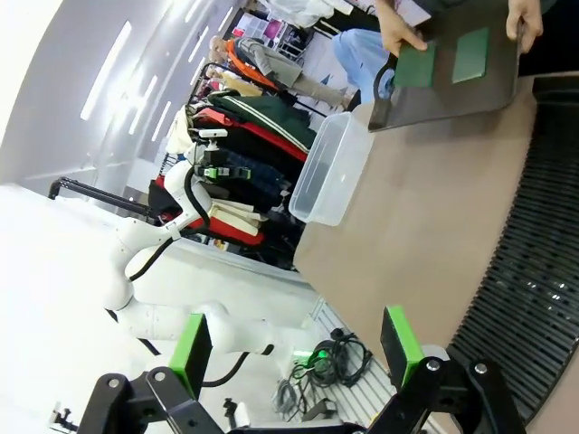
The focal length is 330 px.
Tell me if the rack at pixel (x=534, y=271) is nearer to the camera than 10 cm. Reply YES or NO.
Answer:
NO.
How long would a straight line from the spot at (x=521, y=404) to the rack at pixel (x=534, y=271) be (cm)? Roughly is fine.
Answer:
17 cm.
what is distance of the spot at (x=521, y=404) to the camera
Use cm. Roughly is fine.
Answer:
28 cm.
